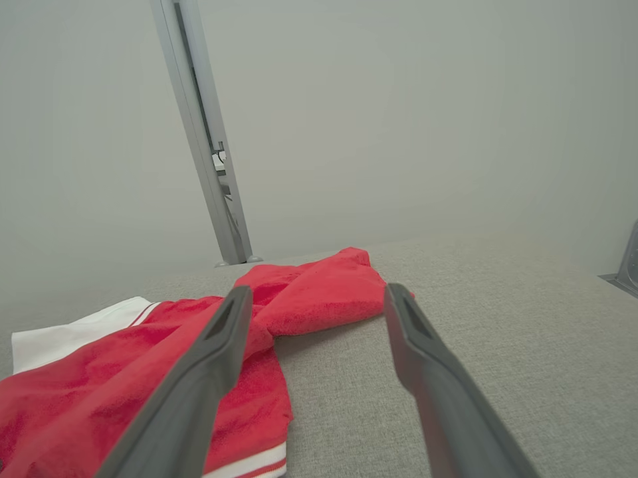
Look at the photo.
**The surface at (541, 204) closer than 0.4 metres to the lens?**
No.

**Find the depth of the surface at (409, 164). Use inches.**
26.3 inches.

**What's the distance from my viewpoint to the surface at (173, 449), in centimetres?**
5.7 centimetres.

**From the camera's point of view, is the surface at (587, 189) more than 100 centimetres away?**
No.

